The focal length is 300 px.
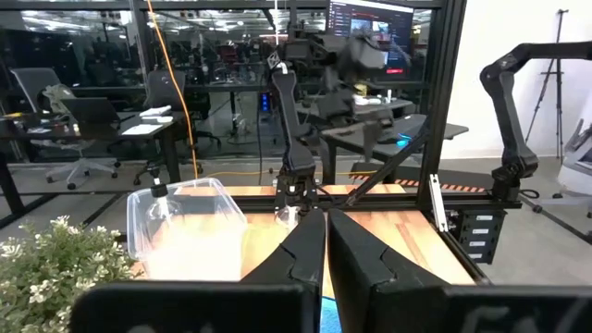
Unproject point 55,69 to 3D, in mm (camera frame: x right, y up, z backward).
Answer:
(-2687, 1107, -3268)

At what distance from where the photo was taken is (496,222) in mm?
847

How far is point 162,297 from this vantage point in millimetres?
35

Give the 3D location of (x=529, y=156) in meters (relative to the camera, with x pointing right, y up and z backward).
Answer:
(0.607, 0.035, -0.779)

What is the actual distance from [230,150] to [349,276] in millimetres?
3805

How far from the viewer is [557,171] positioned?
3.117 m

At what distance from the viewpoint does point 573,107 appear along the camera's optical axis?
3.251m

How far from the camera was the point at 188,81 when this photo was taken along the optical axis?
11.638 feet

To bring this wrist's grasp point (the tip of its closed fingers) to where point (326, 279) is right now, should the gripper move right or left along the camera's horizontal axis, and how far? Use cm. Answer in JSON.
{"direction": "right", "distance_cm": 4.4}

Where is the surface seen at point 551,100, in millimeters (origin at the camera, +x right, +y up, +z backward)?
(2815, 776, -3294)

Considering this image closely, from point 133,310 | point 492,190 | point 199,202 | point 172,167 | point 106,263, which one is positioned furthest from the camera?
point 172,167

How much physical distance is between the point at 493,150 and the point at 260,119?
280.3 cm

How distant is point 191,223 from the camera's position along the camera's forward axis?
0.638m

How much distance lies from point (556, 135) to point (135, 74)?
15.996ft

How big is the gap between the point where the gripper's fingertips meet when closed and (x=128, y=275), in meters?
0.402

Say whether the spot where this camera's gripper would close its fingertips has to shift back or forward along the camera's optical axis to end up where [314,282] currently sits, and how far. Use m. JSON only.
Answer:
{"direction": "back", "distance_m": 0.052}

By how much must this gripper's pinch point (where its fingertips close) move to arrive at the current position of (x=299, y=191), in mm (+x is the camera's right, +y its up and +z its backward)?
(-8, -37, -698)

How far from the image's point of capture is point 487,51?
10.481ft

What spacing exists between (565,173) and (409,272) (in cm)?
355.9

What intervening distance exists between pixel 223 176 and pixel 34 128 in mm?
1562

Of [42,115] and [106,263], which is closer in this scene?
[106,263]

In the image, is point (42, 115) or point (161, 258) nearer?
point (161, 258)

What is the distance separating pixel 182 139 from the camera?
3108 mm

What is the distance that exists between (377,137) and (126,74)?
3.673 m

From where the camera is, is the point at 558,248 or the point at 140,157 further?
the point at 140,157

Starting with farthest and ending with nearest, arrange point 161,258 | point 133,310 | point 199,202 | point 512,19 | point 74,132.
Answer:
1. point 512,19
2. point 74,132
3. point 199,202
4. point 161,258
5. point 133,310

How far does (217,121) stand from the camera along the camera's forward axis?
11.971 feet
